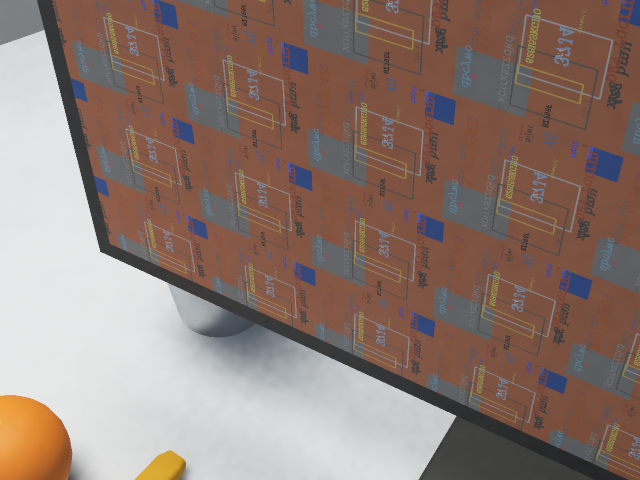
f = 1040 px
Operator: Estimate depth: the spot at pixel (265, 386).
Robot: 56.8 cm
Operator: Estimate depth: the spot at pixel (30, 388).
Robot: 57.0 cm
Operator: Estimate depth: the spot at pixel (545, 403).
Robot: 41.1 cm
